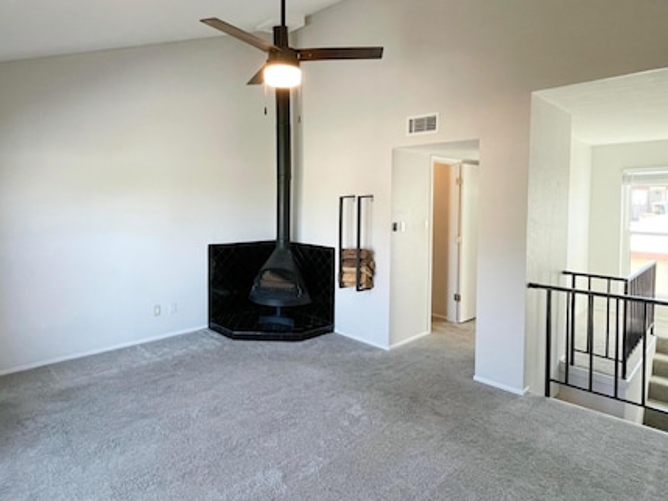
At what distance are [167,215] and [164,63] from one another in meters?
1.63

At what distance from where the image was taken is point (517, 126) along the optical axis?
3547 mm

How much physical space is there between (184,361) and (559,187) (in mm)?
3831

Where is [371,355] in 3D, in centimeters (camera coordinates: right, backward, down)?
(35, -458, 103)

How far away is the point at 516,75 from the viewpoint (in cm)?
349

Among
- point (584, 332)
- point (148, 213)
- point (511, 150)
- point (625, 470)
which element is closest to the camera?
point (625, 470)

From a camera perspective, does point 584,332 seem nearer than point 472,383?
No

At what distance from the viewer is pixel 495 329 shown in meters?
3.90

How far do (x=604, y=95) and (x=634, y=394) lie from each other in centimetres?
337

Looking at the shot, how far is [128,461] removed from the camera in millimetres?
2643

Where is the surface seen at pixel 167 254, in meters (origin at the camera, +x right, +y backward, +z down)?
(-1.84, -4.68, 0.03)

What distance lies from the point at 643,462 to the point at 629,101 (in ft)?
8.75

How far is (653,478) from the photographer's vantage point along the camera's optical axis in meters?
2.76

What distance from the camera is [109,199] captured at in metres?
4.18

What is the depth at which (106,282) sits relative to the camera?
427cm

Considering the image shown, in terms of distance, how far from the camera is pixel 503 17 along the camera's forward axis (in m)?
3.49

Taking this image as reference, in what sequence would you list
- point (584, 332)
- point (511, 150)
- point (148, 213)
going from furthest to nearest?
point (584, 332) → point (148, 213) → point (511, 150)

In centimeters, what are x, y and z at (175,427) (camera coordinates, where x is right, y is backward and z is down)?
(-110, -304, 119)

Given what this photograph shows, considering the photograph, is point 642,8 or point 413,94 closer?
point 642,8

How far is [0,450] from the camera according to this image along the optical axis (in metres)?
2.69

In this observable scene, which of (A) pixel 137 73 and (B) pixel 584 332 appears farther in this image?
(B) pixel 584 332

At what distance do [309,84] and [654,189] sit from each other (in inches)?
193

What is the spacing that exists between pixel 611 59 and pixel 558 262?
6.32ft
